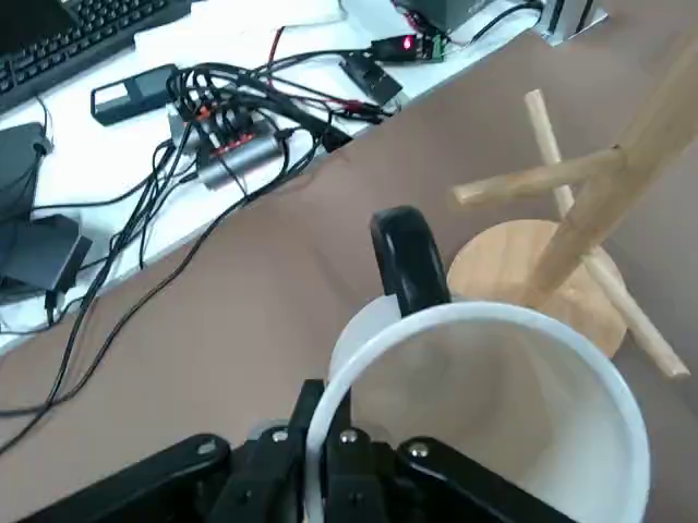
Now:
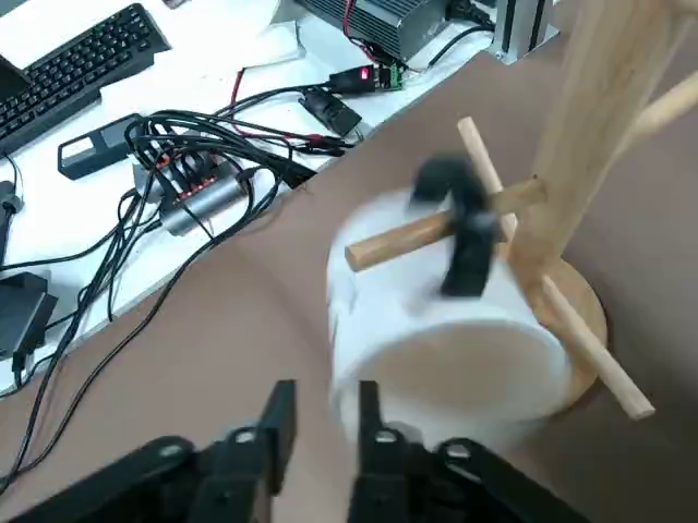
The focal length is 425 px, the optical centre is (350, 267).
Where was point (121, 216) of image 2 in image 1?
[155, 165]
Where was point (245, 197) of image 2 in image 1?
[281, 157]
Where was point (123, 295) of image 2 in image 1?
[155, 244]
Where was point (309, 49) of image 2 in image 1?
[350, 13]
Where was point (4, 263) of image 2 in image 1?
[35, 203]
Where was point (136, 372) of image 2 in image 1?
[168, 318]
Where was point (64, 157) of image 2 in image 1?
[98, 102]
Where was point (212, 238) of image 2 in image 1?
[245, 194]
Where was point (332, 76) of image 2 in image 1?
[374, 43]
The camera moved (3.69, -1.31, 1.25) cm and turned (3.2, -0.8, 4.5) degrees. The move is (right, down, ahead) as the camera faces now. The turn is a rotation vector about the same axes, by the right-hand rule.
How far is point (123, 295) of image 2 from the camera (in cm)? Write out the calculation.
Same point in image 1: (155, 244)
Lens distortion: small
Corrected for the turn = (155, 244) rotated by (-3.2, 0.8, -4.5) degrees = (162, 283)
Parallax in x = 162 − 123 = 39 px
Pixels from centre = 162 − 350 = -188 px
Depth = (focal length × move right − pixels from centre × move ahead) ÷ parallax = (425 × 3.69 − (-188) × 1.25) ÷ 39 = (1568.25 − (-235)) ÷ 39 = 1803.25 ÷ 39 = 46.2 cm
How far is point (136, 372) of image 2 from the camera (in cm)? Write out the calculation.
Same point in image 1: (168, 318)
Lens distortion: small
Corrected for the turn = (168, 318) rotated by (-3.2, 0.8, -4.5) degrees = (179, 356)
Parallax in x = 179 − 136 = 43 px
Pixels from centre = 179 − 350 = -171 px
Depth = (focal length × move right − pixels from centre × move ahead) ÷ parallax = (425 × 3.69 − (-171) × 1.25) ÷ 43 = (1568.25 − (-213.75)) ÷ 43 = 1782 ÷ 43 = 41.4 cm
